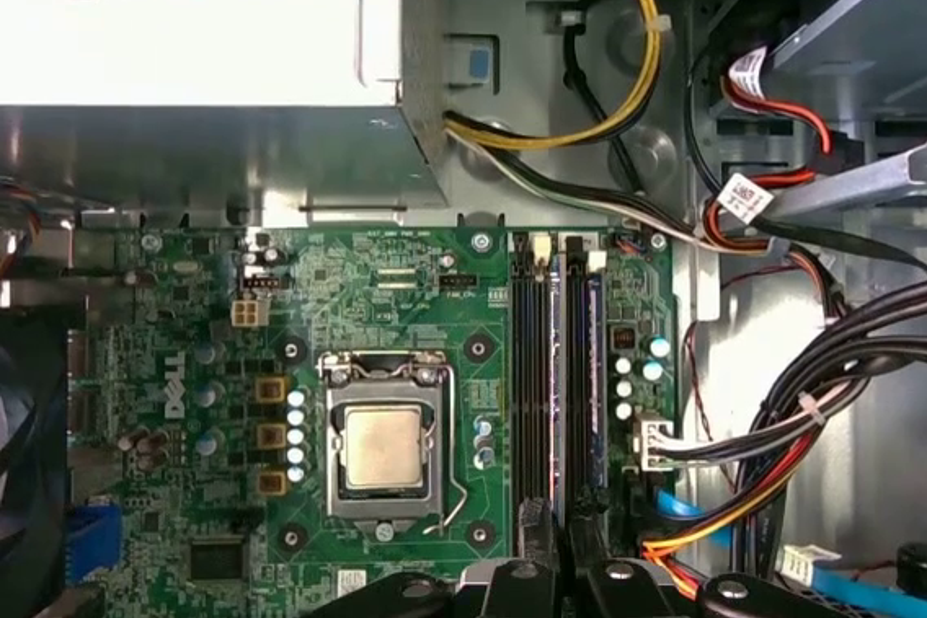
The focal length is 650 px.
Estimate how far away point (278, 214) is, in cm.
26.8
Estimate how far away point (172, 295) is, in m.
0.26
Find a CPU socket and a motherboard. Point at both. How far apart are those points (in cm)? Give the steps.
CPU socket: at (389, 400), depth: about 25.6 cm
Motherboard: at (335, 408), depth: about 25.5 cm
Difference in the image plane: about 2.1 cm
Depth difference = 25.6 - 25.5 = 0.1 cm
Distance = sqrt(difference in the image plane^2 + depth difference^2) = sqrt(2.1^2 + 0.1^2) = 2.1 cm
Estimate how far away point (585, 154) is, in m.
0.28
